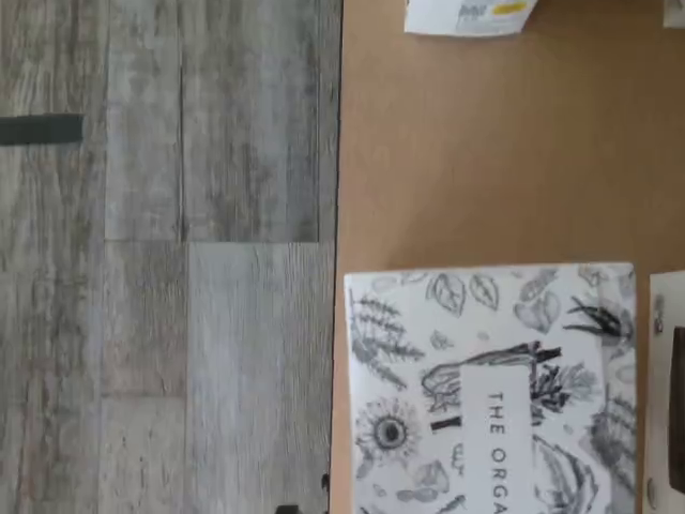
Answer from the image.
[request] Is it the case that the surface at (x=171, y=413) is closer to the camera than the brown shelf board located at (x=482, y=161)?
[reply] Nope.
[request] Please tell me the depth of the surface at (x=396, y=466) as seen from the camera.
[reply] About 140 mm.
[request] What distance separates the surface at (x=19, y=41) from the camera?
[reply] About 415 mm.
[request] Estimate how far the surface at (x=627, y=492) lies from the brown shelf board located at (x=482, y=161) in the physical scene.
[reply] About 212 mm.
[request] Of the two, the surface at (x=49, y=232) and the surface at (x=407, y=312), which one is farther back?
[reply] The surface at (x=49, y=232).
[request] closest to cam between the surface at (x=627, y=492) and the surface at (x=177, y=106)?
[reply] The surface at (x=627, y=492).
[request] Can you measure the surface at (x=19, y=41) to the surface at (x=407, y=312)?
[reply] About 386 mm.
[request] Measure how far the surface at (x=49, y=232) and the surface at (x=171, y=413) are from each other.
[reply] About 137 mm.
